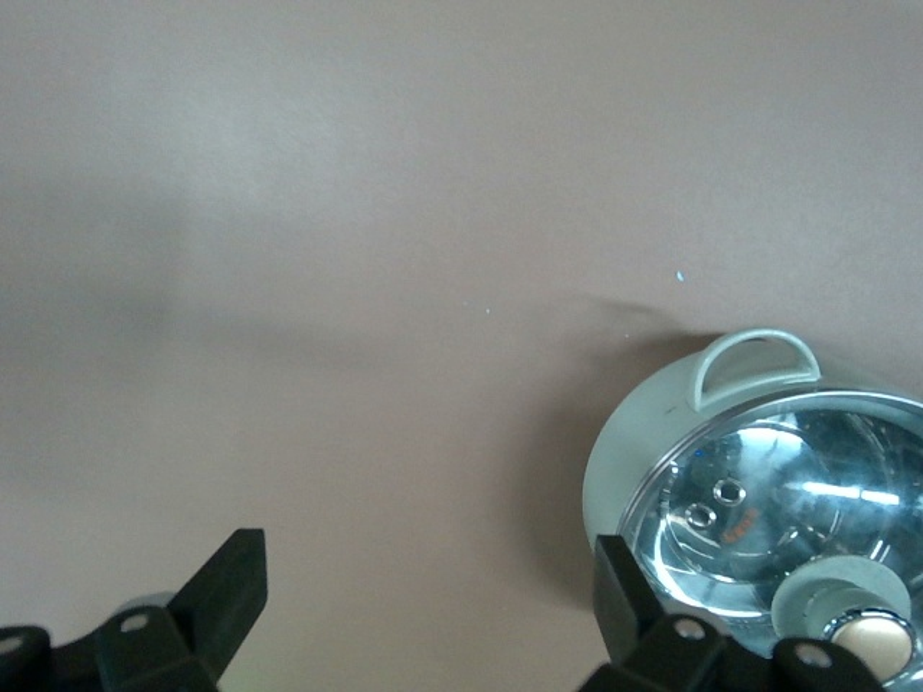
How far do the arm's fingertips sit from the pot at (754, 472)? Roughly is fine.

roughly 34 centimeters

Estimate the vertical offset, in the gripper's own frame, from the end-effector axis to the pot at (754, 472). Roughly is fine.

down: 5 centimeters

